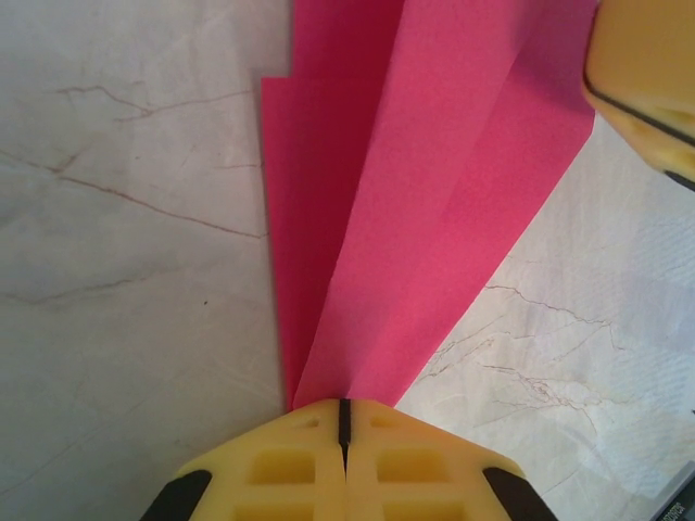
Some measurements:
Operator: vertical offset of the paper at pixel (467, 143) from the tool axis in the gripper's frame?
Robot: 2.2 in up.
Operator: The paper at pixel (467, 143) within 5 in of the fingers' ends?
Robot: Yes.
